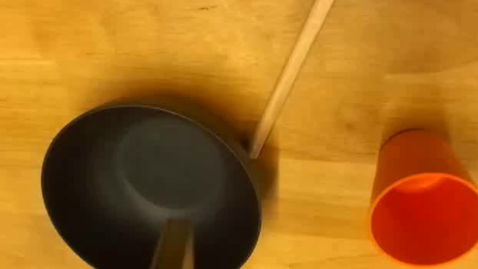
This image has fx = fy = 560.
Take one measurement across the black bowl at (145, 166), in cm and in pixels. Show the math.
Real size ≈ 16.8 cm
Opposite edges: (41, 174), (260, 208)
Size in pixels = sqrt((260 - 41)^2 + (208 - 174)^2) = 222 px
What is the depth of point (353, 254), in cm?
50.0
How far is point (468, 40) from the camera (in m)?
0.388
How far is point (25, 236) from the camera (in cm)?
55.4
